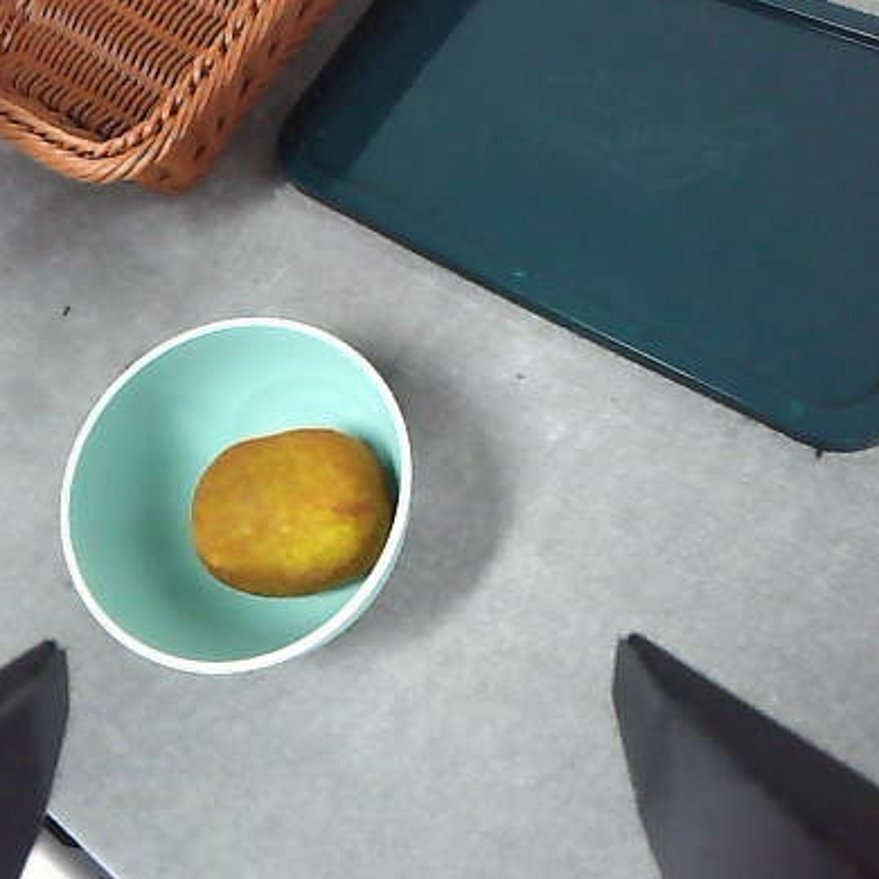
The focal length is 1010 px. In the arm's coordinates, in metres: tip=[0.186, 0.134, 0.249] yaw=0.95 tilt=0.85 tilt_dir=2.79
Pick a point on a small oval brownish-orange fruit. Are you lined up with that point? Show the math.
Small oval brownish-orange fruit: at (291, 512)
Where the gripper would land, going straight down: (544, 821)
Error right in the image ≈ -0.068 m
Error up in the image ≈ 0.090 m
Image right, in the arm's axes = (cos(yaw), sin(yaw)) = (cos(0.95), sin(0.95)) = (0.582, 0.813)
Image up, in the arm's axes = (-sin(yaw), cos(yaw)) = (-0.813, 0.582)
Move = error right · image right + error up · image up = -0.068 · (0.582, 0.813) + 0.090 · (-0.813, 0.582) = (-0.113, -0.003) m
Target = tip + move = (0.186, 0.134) + (-0.113, -0.003) = (0.073, 0.131) m
Distance to move = √((-0.113)² + (-0.003)²) = 0.113 m
Lined up (within 0.02 m)? 0.113 ≥ 0.02, so no
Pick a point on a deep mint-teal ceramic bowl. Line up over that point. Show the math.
Deep mint-teal ceramic bowl: at (131, 487)
Where the gripper would land, going straight down: (544, 821)
Error right in the image ≈ -0.128 m
Error up in the image ≈ 0.105 m
Image right, in the arm's axes = (cos(yaw), sin(yaw)) = (cos(0.95), sin(0.95)) = (0.582, 0.813)
Image up, in the arm's axes = (-sin(yaw), cos(yaw)) = (-0.813, 0.582)
Move = error right · image right + error up · image up = -0.128 · (0.582, 0.813) + 0.105 · (-0.813, 0.582) = (-0.160, -0.043) m
Target = tip + move = (0.186, 0.134) + (-0.160, -0.043) = (0.026, 0.091) m
Distance to move = √((-0.160)² + (-0.043)²) = 0.166 m
Lined up already (within 0.02 m)? 0.166 ≥ 0.02, so no
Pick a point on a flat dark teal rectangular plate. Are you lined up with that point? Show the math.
Flat dark teal rectangular plate: at (686, 185)
Where the gripper would land, going straight down: (544, 821)
Error right in the image ≈ 0.070 m
Error up in the image ≈ 0.221 m
Image right, in the arm's axes = (cos(yaw), sin(yaw)) = (cos(0.95), sin(0.95)) = (0.582, 0.813)
Image up, in the arm's axes = (-sin(yaw), cos(yaw)) = (-0.813, 0.582)
Move = error right · image right + error up · image up = 0.070 · (0.582, 0.813) + 0.221 · (-0.813, 0.582) = (-0.139, 0.186) m
Target = tip + move = (0.186, 0.134) + (-0.139, 0.186) = (0.047, 0.320) m
Distance to move = √((-0.139)² + 0.186²) = 0.232 m
Lined up (within 0.02 m)? 0.232 ≥ 0.02, so no
